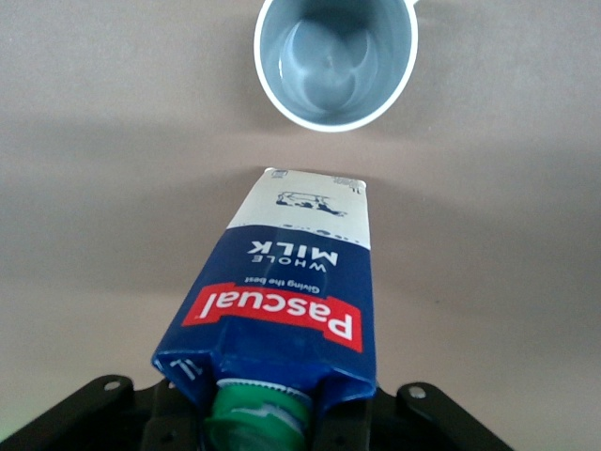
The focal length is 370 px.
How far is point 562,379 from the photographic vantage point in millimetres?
354

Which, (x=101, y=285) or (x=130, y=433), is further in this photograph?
(x=101, y=285)

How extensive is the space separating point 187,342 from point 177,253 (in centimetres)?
23.6

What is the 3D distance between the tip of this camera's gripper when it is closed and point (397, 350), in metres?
0.22

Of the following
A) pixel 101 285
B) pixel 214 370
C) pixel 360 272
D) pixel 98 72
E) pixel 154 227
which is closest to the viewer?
pixel 214 370

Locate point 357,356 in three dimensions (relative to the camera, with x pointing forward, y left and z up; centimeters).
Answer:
(10.3, -1.5, -3.6)

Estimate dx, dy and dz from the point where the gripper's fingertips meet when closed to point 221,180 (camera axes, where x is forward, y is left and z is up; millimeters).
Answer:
(138, 58, 103)

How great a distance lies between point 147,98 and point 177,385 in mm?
246

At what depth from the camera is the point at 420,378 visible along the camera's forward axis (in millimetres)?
360

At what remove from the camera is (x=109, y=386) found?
110mm

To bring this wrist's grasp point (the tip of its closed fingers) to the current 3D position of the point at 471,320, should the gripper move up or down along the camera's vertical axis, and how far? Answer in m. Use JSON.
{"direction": "down", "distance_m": 0.022}

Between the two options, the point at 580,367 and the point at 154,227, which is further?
the point at 580,367

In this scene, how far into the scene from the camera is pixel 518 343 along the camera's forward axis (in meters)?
0.34

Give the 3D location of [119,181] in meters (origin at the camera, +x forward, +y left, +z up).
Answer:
(0.306, 0.155, 0.040)

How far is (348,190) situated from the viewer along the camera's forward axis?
0.698 ft

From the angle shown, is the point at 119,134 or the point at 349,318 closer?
the point at 349,318

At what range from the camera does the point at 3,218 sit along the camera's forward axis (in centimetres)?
32.3

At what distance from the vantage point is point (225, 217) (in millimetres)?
312

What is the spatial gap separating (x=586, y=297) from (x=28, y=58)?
0.50 meters

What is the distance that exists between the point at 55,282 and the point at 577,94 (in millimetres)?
470

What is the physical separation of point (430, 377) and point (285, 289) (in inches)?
11.79

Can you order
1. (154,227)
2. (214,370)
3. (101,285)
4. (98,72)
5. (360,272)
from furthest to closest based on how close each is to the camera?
(101,285) → (154,227) → (98,72) → (360,272) → (214,370)

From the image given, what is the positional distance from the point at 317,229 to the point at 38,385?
40.3 centimetres

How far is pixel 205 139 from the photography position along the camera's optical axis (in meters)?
0.29

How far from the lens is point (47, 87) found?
0.928ft

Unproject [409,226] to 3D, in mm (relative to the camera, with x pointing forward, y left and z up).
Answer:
(307, -90, 2)

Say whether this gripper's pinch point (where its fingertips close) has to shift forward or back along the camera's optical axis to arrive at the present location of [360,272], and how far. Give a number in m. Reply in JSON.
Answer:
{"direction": "back", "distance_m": 0.023}
